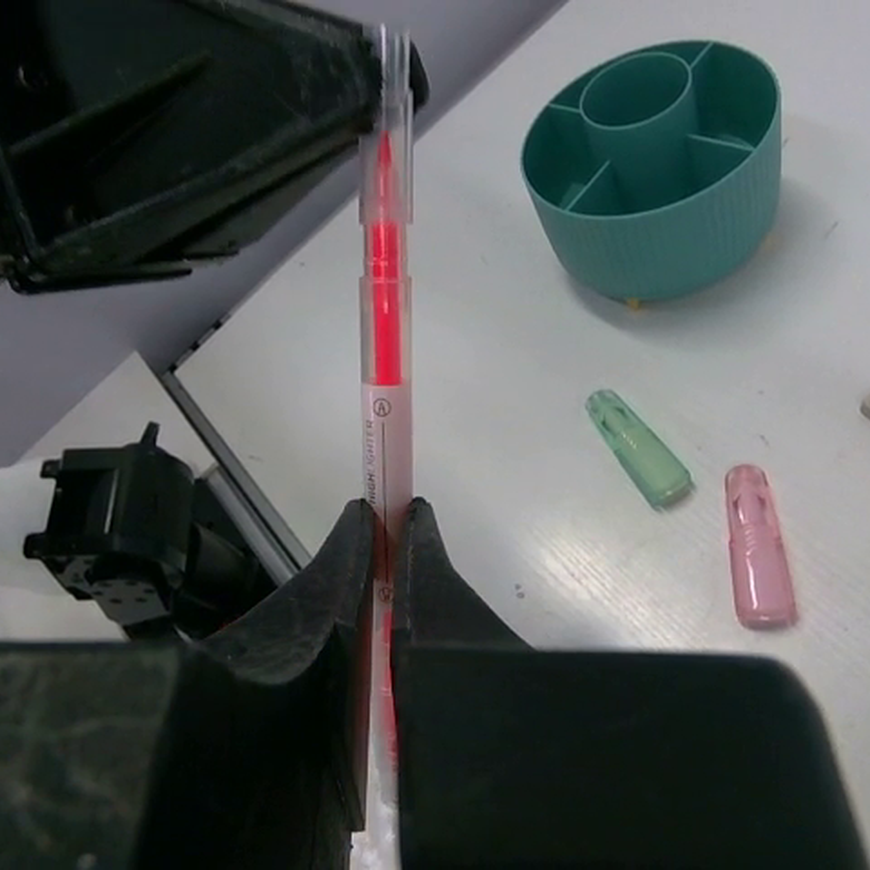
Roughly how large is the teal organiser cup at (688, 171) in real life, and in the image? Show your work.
Real size ≈ 15.0 cm
Opposite edges: (522, 171), (780, 171)
Apparent size = 780 - 522 = 258 px
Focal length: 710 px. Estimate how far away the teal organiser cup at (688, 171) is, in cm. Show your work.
Depth = focal length × real size / apparent size = 710 × 15.0 / 258 = 41.3 cm
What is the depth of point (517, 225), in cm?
55.7
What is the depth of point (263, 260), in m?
0.70
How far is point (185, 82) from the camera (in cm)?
13.4
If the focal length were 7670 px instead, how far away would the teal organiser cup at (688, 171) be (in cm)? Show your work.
Depth = focal length × real size / apparent size = 7670 × 15.0 / 258 = 445.9 cm
